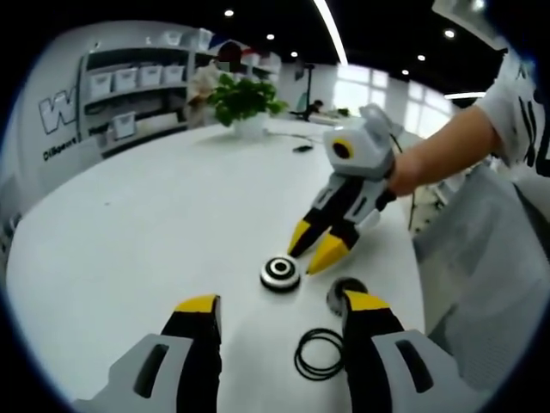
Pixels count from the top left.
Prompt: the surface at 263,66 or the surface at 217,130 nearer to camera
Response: the surface at 217,130

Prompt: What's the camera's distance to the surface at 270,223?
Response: 0.276 meters

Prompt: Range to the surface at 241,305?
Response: 0.161 meters

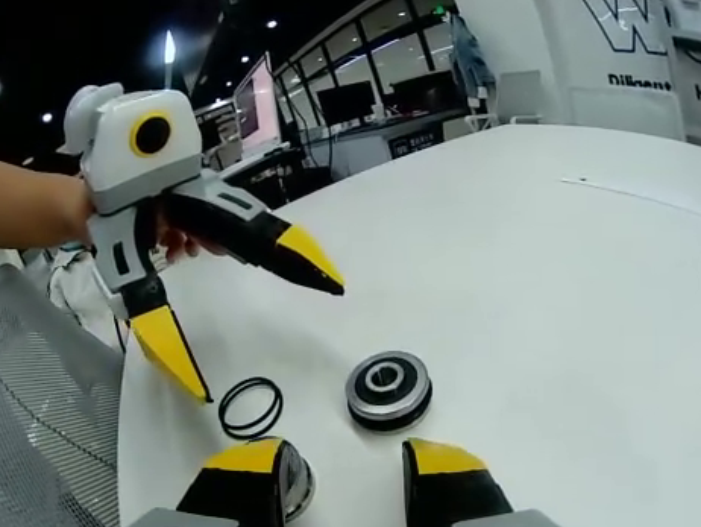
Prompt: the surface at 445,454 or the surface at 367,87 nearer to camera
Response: the surface at 445,454

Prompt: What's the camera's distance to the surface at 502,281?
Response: 0.223 meters

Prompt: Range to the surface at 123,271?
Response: 0.135 meters

